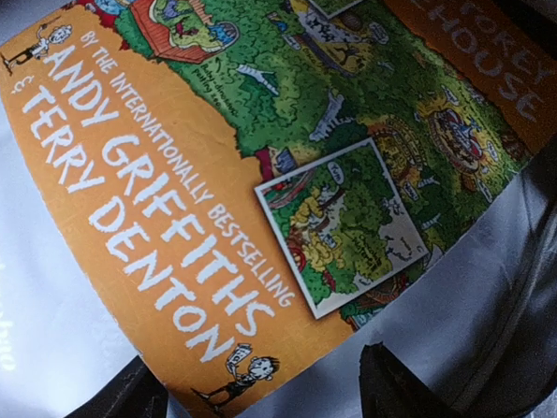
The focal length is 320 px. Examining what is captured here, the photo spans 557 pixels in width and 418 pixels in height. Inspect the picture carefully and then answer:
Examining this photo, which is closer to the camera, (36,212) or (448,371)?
(36,212)

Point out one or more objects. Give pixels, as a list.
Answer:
- orange book (254,165)

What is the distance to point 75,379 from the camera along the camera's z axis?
0.086 metres

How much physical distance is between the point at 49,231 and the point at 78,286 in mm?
22

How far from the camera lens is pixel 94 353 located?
0.294 ft

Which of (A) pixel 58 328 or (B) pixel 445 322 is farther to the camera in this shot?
(B) pixel 445 322

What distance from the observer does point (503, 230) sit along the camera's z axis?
0.133 meters

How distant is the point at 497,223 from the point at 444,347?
0.065 meters

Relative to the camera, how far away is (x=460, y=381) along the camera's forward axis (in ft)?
0.373

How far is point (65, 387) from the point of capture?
0.276ft

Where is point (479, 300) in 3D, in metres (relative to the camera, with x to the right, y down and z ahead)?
(0.092, 0.042, 0.123)

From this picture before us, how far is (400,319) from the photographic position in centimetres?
11.6

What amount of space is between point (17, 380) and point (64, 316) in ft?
0.119

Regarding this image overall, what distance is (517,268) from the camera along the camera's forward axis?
0.421 ft

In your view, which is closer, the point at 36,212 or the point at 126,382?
the point at 126,382

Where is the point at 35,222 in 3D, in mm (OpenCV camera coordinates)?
(-85, 5, 90)

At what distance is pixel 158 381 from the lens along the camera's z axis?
7.7 centimetres

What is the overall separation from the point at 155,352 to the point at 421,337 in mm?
101
